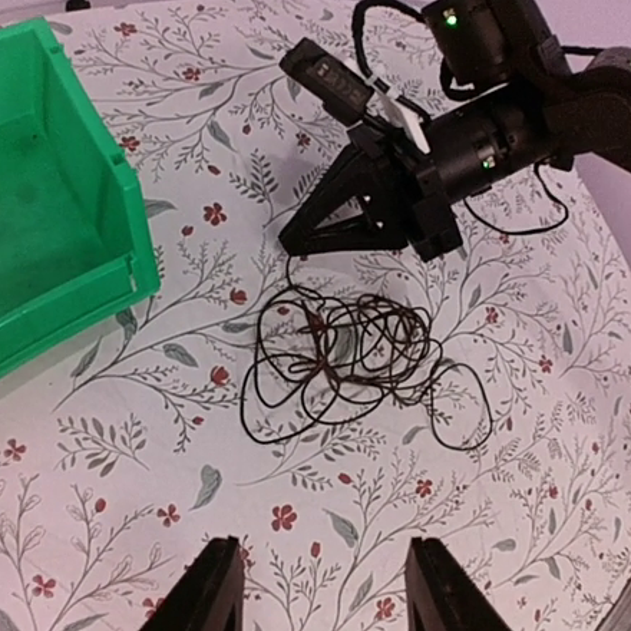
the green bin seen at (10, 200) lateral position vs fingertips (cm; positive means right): -19.7
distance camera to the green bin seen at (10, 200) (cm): 25.8
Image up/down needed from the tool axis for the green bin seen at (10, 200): up
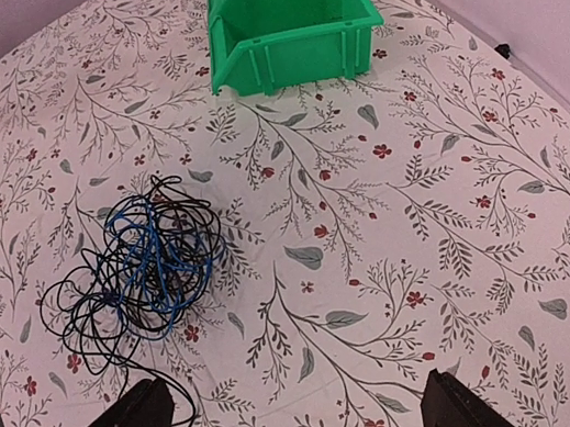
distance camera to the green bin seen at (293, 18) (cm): 40.9
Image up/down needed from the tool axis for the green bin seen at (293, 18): up
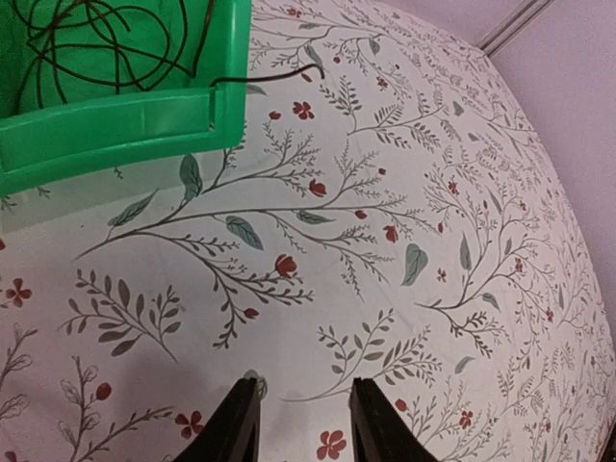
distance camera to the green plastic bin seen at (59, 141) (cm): 9.7
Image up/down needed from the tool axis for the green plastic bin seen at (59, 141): up
